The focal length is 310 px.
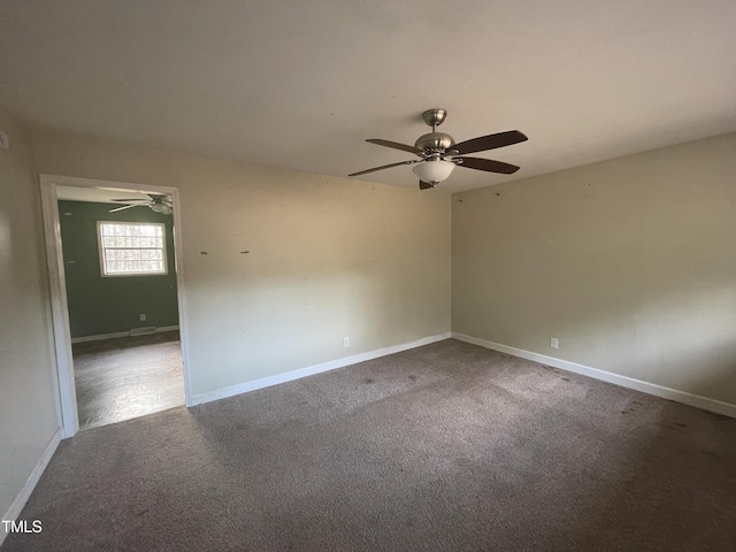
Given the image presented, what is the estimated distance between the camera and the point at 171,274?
582 centimetres

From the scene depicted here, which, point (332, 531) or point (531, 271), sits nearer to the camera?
point (332, 531)

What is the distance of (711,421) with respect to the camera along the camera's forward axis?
8.38 ft

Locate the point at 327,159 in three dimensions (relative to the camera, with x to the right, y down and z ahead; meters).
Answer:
(-0.40, -1.13, 3.00)

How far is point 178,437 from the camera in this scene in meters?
2.45

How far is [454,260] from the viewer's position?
16.2ft

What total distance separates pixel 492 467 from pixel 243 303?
8.49 ft

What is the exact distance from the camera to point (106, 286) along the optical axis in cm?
530

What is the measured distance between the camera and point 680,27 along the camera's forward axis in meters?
1.28

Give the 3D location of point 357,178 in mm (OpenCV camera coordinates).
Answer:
(-135, -1205, 3842)

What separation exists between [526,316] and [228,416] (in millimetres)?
3622

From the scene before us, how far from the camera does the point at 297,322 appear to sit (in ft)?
11.7

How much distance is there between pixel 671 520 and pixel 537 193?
321cm

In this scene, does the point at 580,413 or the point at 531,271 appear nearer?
the point at 580,413

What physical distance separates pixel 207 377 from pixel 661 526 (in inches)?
134

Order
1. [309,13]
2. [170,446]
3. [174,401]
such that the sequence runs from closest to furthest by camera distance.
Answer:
[309,13]
[170,446]
[174,401]

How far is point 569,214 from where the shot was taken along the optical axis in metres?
3.54

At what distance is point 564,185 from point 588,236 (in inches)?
25.3

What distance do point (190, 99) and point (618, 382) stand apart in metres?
4.50

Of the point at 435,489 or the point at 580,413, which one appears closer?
the point at 435,489

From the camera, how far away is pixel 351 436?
2428mm

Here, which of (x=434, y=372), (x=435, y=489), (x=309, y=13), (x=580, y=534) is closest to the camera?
(x=309, y=13)

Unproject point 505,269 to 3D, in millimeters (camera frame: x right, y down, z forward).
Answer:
(1883, -87, 4246)
